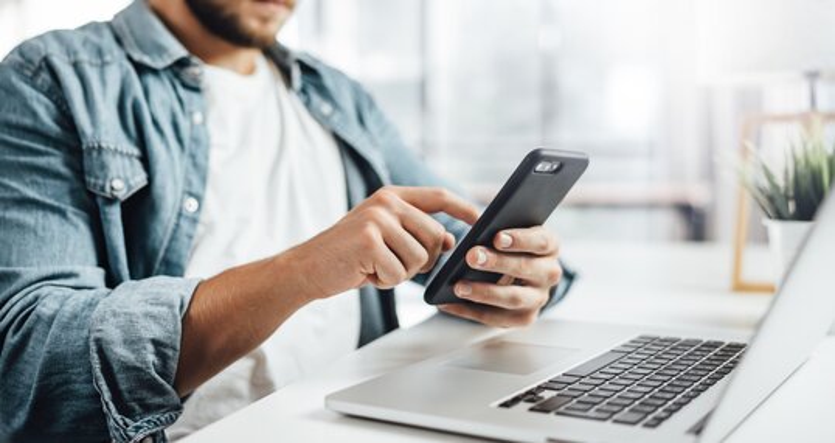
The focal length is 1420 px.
the white t-shirt z-depth: 5.3 feet.
the black smartphone at pixel (511, 213) z-depth: 4.0 feet.
the white plant pot z-depth: 5.1 feet.
the laptop keyboard z-depth: 3.7 feet.
real length of the black smartphone at pixel (511, 213): 0.6 feet.
straight-line distance the black smartphone at pixel (511, 213) to the white t-shirt at pixel (264, 223): 1.5 feet.
range the laptop keyboard at pixel (635, 380) to the white plant pot at pixel (786, 241): 1.6 feet.
